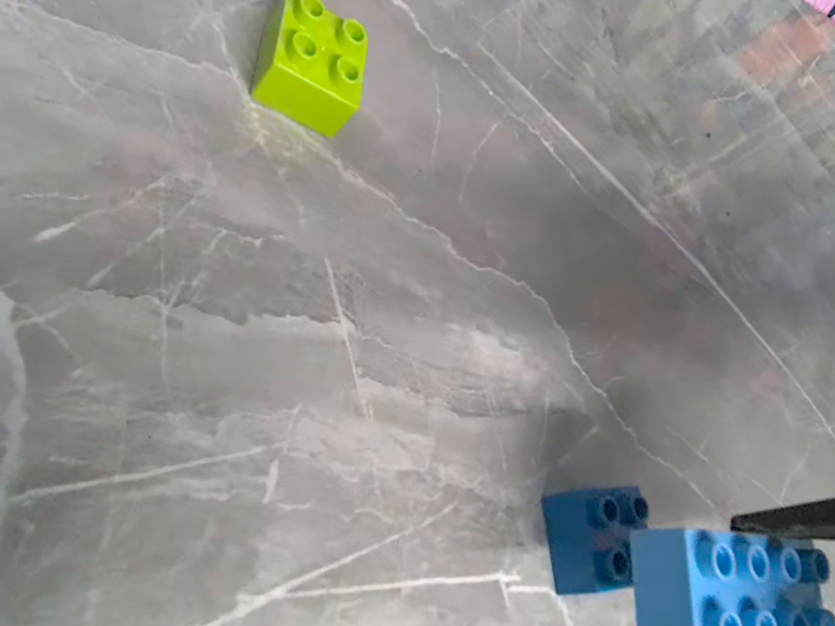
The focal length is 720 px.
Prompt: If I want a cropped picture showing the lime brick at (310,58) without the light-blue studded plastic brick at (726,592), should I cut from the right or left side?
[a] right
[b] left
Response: a

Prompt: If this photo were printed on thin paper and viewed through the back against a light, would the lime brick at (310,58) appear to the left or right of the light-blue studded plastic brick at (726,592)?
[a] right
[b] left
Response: a

